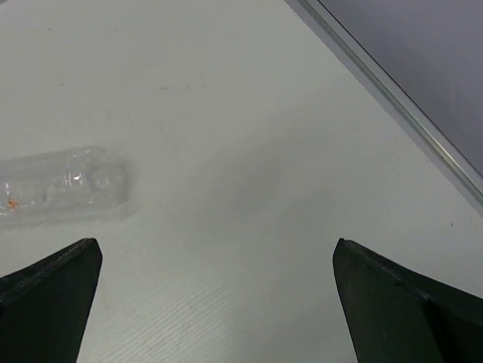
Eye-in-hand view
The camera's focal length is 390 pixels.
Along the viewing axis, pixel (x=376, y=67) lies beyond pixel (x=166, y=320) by 11 centimeters.
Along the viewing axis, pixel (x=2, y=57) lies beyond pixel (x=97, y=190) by 8 centimeters.
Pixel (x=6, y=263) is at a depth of 37 centimeters.
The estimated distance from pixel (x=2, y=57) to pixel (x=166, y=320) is 37 centimeters.
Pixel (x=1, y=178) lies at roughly 39 centimeters from the camera.
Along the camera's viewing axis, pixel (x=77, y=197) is 38 centimeters out.
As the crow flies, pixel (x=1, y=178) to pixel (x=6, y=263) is 9 centimeters.
